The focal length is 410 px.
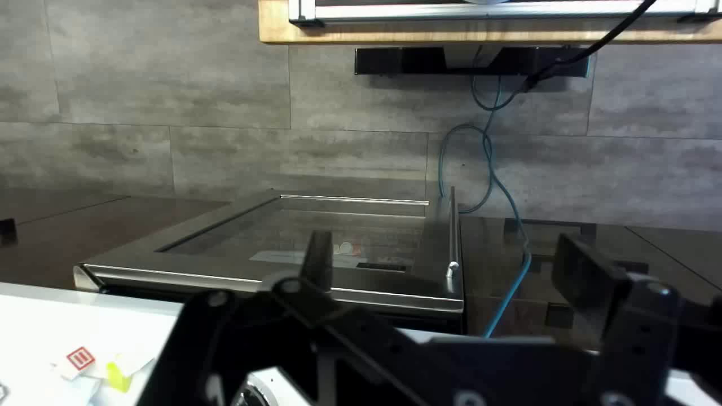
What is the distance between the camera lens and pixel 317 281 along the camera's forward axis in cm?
12.5

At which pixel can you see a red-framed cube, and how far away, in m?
[80, 358], 0.605 m

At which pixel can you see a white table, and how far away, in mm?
(85,316), 611 mm

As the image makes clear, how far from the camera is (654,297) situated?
4.38 inches

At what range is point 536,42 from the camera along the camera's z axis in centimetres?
52.5

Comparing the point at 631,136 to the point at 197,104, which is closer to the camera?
the point at 631,136

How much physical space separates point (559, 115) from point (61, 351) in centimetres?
127.2

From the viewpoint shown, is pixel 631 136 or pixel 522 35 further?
pixel 631 136

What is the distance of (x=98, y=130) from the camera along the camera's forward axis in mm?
1537

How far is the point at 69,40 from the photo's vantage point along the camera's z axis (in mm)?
1486

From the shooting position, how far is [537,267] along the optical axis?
80.9 centimetres

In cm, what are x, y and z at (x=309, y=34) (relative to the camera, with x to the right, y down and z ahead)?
(-7.4, -23.4, 57.0)

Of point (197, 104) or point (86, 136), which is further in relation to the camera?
point (86, 136)

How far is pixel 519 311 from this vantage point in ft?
2.057

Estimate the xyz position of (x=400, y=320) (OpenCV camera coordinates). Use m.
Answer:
(0.049, 0.158, 0.562)

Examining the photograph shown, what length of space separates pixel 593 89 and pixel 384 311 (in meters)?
0.986

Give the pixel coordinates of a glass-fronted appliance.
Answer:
[344, 237]

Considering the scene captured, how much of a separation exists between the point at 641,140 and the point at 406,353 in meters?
1.355

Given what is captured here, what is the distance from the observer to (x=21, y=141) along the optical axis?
161.7cm

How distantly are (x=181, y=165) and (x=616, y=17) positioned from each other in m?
1.395
